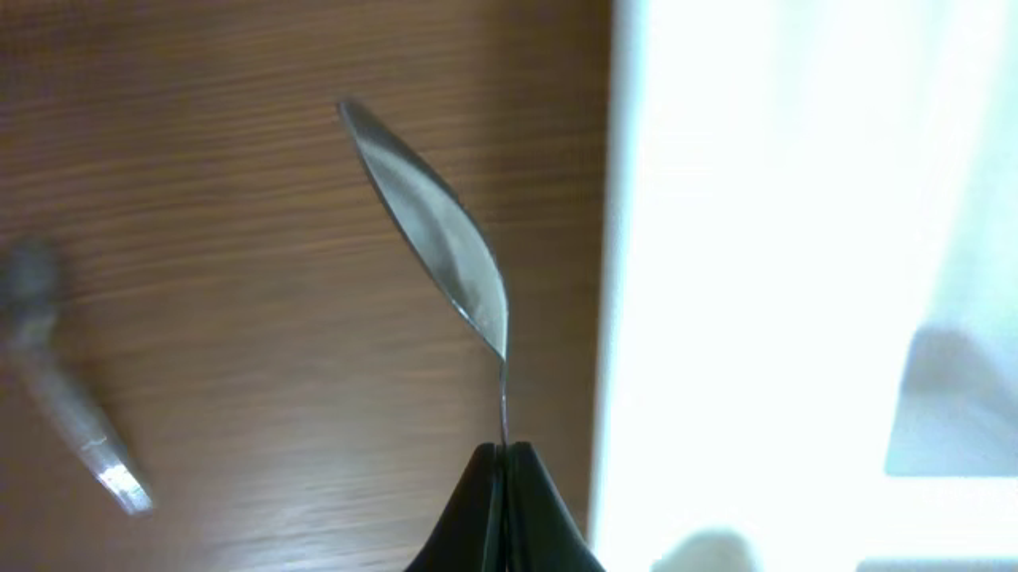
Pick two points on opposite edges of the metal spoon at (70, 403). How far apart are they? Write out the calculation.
Actual span ≈ 10.9 cm
Endpoints: (11, 253), (103, 485)
Span in the image = √((103 − 11)² + (485 − 253)²) = 250 px
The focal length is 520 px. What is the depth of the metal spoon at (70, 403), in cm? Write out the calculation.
Depth = focal length × actual span / span in the image = 520 × 10.9 / 250 = 22.7 cm
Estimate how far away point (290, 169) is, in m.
0.198
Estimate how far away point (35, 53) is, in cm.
18.5
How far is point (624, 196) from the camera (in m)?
0.202
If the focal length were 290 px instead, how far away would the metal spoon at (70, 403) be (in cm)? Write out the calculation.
Depth = focal length × actual span / span in the image = 290 × 10.9 / 250 = 12.6 cm
